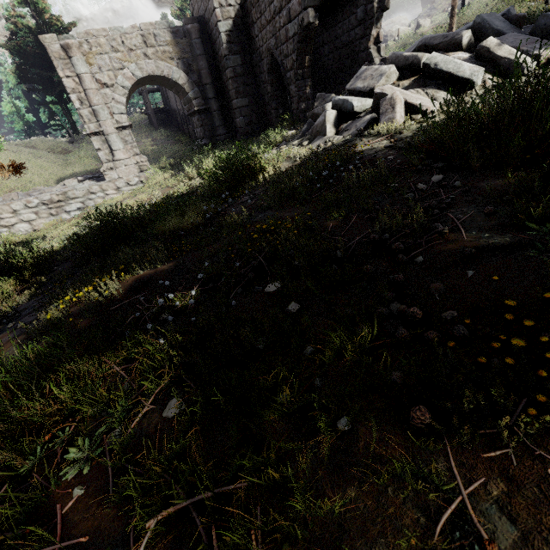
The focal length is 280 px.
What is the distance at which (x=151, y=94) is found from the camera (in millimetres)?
64000

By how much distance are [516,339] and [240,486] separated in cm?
121

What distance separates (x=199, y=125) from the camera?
16.0 m

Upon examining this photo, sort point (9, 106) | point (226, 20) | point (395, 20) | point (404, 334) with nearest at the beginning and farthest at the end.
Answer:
point (404, 334) → point (226, 20) → point (9, 106) → point (395, 20)

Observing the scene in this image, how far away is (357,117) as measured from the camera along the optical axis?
20.4 feet

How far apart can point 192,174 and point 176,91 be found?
9456 millimetres

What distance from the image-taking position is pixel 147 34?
13156mm

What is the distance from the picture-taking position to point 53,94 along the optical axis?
33.8m

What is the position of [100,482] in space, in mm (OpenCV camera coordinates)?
(-890, 1061, 1406)

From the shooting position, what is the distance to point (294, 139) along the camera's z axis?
8.27m

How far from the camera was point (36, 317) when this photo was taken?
368 cm

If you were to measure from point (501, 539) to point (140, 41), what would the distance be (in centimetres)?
1855

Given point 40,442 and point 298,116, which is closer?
point 40,442

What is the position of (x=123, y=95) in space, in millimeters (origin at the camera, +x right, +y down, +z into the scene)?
(-7481, -8837, 13562)

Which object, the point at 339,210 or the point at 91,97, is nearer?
the point at 339,210

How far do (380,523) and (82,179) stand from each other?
20.6 metres

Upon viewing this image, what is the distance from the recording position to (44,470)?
161cm

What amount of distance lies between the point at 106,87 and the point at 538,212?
57.3 feet

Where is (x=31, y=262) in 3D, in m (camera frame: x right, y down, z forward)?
(-6.09, -0.31, 6.88)

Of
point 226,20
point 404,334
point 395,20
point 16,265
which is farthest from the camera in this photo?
point 395,20

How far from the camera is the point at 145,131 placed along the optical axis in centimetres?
3095

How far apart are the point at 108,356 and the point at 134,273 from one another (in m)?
1.22

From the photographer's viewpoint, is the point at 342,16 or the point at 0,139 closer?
the point at 0,139
